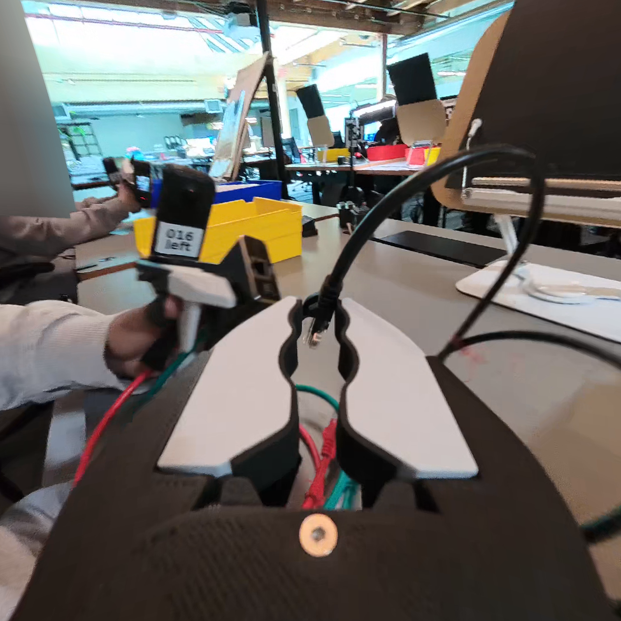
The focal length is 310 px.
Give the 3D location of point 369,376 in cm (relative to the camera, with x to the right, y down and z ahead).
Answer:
(1.7, 1.9, 8.7)

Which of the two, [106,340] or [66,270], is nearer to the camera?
[106,340]

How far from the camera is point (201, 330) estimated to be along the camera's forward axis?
0.234 m

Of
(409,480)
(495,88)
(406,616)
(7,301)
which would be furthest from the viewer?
(7,301)

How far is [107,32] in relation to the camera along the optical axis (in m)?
5.024

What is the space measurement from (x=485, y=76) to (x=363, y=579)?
52.8 cm

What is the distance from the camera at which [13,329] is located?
1.004 feet

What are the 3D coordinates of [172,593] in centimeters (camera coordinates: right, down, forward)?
(-1.9, 4.0, 4.3)

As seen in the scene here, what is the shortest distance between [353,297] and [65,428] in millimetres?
639

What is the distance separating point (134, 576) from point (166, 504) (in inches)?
0.50

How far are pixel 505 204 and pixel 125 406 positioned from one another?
0.469 meters

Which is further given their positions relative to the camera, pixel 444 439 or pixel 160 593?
pixel 444 439

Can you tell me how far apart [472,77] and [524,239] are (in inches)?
14.37

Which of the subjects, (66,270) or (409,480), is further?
(66,270)

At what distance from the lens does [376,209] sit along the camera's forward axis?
117 millimetres

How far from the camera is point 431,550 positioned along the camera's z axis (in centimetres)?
4.7

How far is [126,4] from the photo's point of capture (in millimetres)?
4768

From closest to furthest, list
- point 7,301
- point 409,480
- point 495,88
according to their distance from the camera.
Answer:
1. point 409,480
2. point 495,88
3. point 7,301

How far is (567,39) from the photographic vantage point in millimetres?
328

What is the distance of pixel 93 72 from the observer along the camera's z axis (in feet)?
16.926

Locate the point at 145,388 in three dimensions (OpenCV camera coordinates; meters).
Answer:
(-0.163, 0.078, 0.315)

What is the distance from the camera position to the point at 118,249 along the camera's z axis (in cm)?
84.5

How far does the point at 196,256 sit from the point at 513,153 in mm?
282
